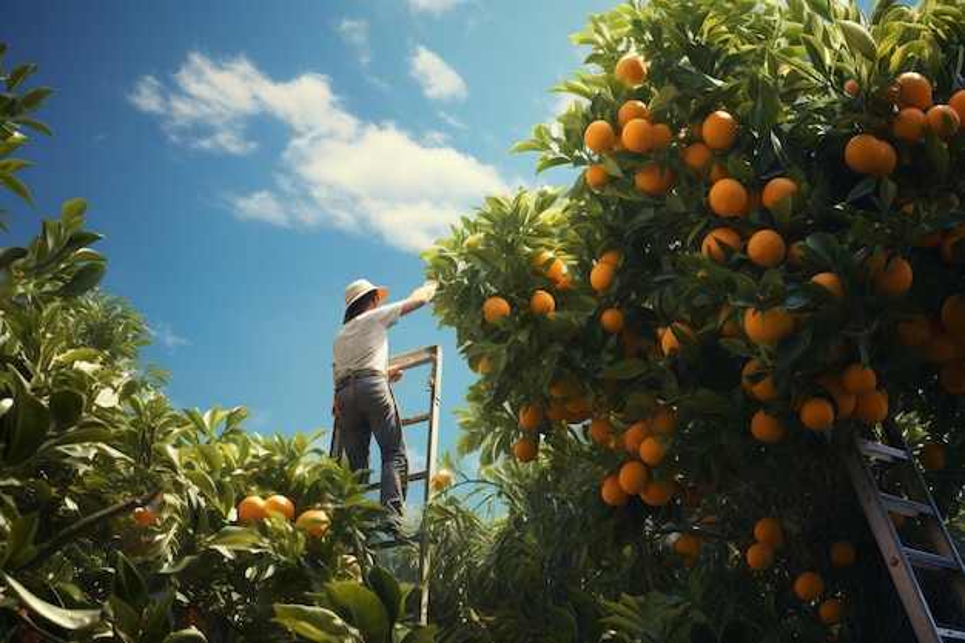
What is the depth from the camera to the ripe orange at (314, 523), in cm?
284.0
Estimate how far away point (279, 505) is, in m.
2.854
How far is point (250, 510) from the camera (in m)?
2.781
